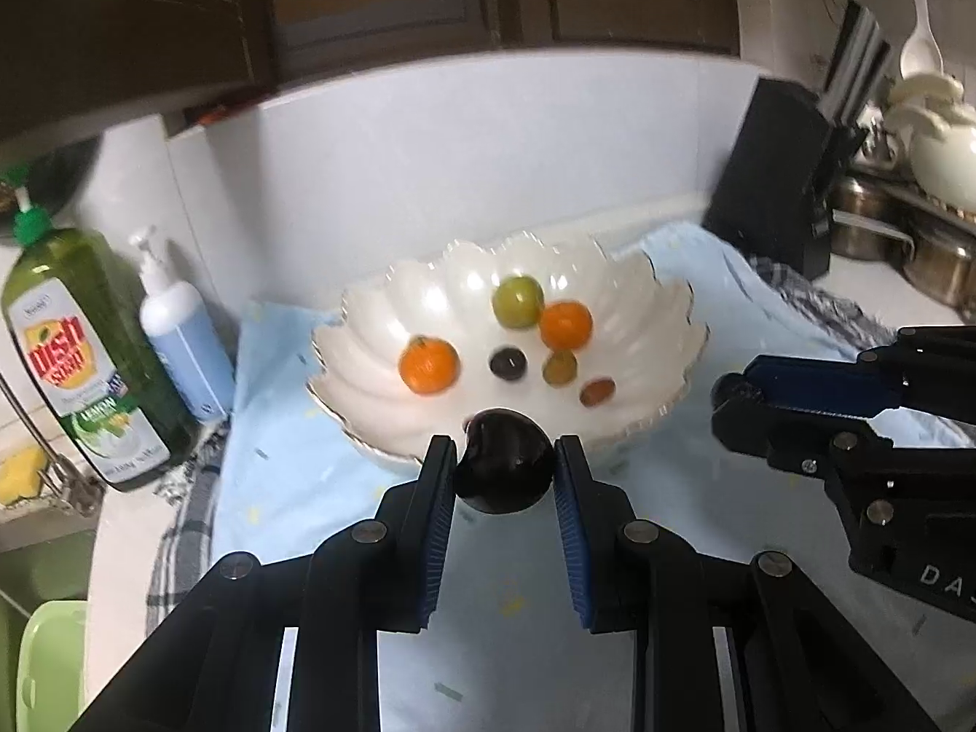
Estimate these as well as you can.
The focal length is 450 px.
Suppose an object were set at the exact midpoint of the green fruit seen at (518, 301) and the black knife block seen at (770, 208). Would it show up right of the green fruit seen at (518, 301) in the image?
Answer:
yes
Placing cropped thumbnails of the black knife block seen at (770, 208) and the green fruit seen at (518, 301) side by side in their original left-to-right order, which would be at the right end, the green fruit seen at (518, 301) or the black knife block seen at (770, 208)?
Answer:
the black knife block
